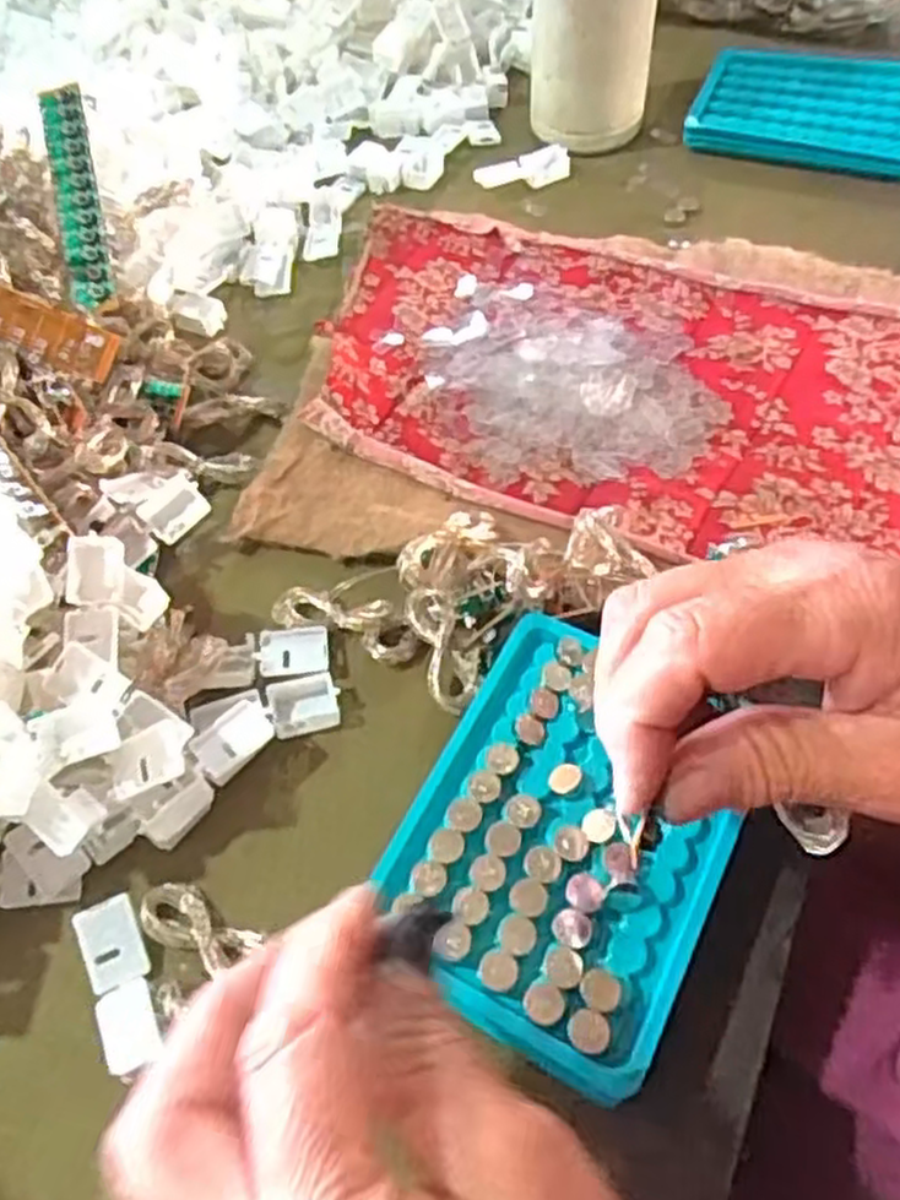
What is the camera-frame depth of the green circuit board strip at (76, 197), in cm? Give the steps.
Opposite edges: (59, 87), (96, 311)
Physical size parallel to the image plane ≈ 10.8 cm
Apparent size = √((96 - 59)² + (311 - 87)²) = 227 px
Focal length ≈ 940 px
Distance from the camera = focal length · physical size / apparent size = 940 · 10.8 / 227 = 44.7 cm
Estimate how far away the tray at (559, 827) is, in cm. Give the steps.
Opposite edges: (532, 614), (618, 1104)
Physical size parallel to the image plane ≈ 16.3 cm
Apparent size = √((618 - 532)² + (1104 - 614)²) = 497 px
Distance from the camera = focal length · physical size / apparent size = 940 · 16.3 / 497 = 30.8 cm
